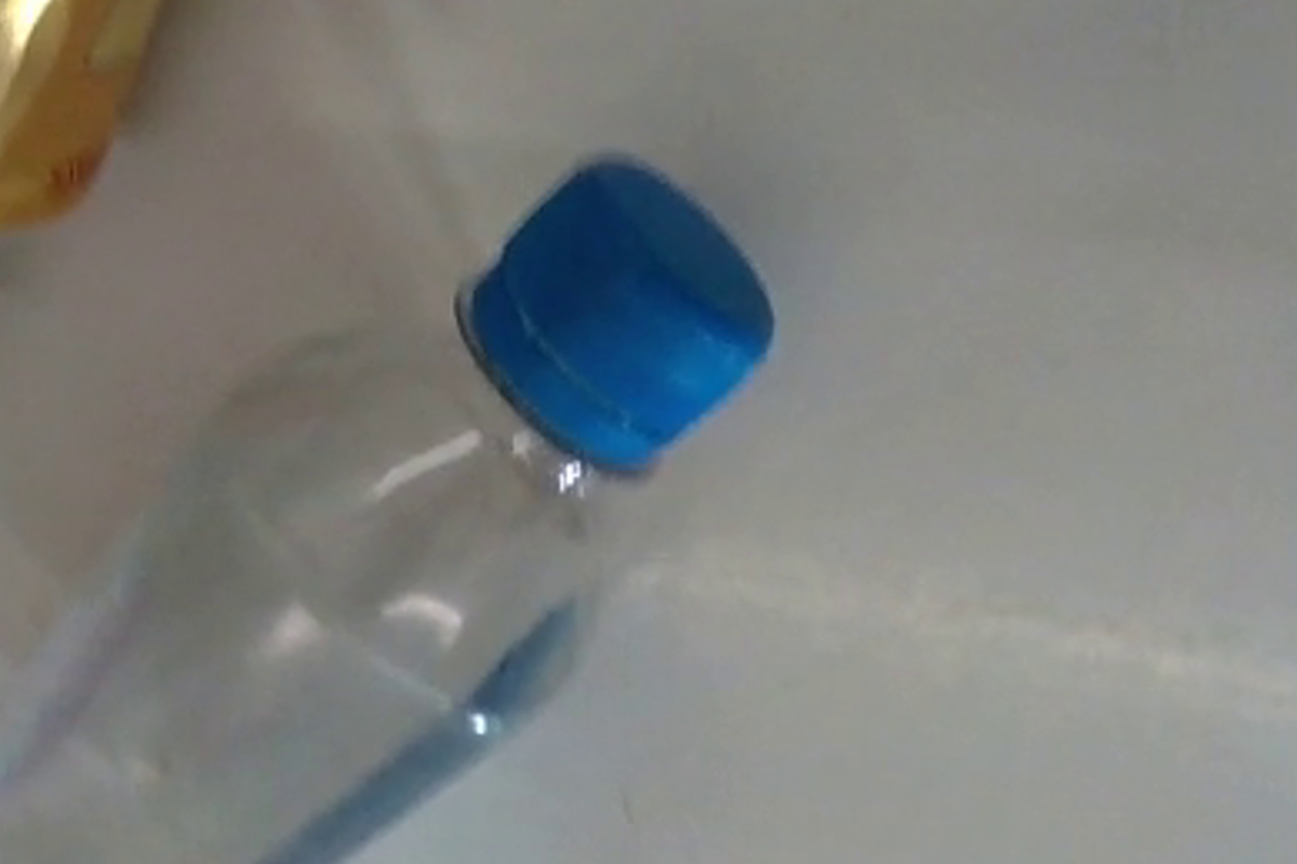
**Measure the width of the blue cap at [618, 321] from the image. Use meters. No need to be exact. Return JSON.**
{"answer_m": 0.03}

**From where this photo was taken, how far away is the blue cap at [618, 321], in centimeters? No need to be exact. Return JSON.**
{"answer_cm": 13}

